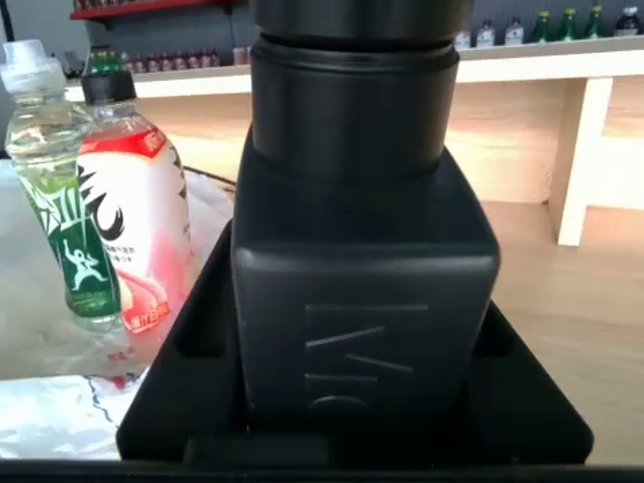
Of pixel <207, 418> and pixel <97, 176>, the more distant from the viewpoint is pixel <97, 176>.
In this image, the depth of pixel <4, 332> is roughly 14.3 inches.
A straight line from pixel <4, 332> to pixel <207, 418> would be 15.6 inches long.
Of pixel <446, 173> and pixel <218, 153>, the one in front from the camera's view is pixel <446, 173>.
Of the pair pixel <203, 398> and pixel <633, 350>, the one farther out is pixel <633, 350>.
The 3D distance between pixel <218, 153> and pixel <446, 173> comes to 25.4 inches.
